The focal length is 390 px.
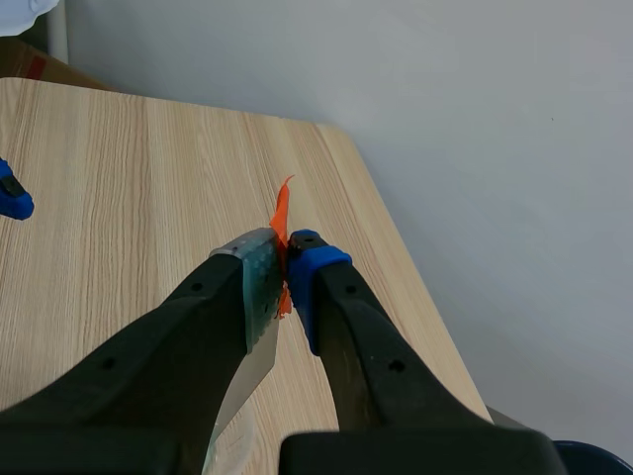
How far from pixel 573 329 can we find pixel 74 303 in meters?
1.069

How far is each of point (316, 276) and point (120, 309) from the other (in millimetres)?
388

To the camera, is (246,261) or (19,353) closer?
(246,261)

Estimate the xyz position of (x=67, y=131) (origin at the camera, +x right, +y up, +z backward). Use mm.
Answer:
(-358, 146, -538)

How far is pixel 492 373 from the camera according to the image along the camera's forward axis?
3.879 feet

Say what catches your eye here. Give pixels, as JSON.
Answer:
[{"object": "orange-red tag", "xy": [282, 213]}]

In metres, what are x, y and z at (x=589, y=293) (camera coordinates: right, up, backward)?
(0.618, -0.135, -0.883)

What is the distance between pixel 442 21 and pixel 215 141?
1.404 feet

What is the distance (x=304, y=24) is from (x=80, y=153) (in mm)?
442

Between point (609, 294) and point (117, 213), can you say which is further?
point (609, 294)

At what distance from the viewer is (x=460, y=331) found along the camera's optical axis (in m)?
1.103

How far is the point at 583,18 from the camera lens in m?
0.575

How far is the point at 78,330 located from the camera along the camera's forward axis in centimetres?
38.8

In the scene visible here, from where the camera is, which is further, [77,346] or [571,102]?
[571,102]

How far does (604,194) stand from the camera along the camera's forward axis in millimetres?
731

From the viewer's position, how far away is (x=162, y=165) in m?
0.566

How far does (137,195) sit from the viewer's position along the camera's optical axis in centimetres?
51.7

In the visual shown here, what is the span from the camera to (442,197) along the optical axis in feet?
2.785
